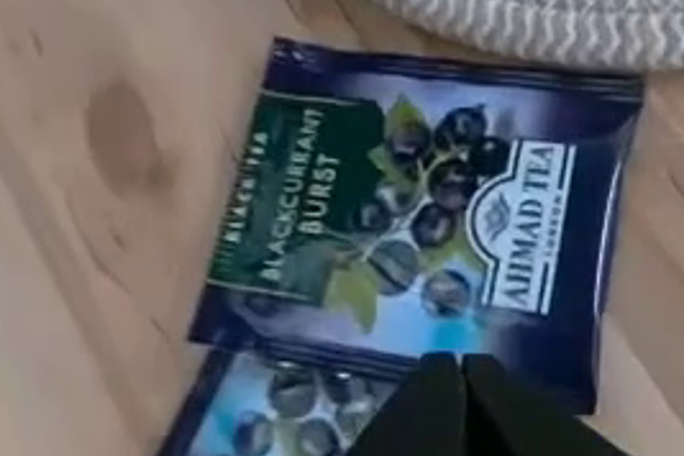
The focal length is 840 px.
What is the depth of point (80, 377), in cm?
17.4
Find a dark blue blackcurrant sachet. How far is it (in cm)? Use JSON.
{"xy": [418, 216], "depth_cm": 15.6}
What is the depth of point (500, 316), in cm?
14.7
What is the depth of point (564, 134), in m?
0.154
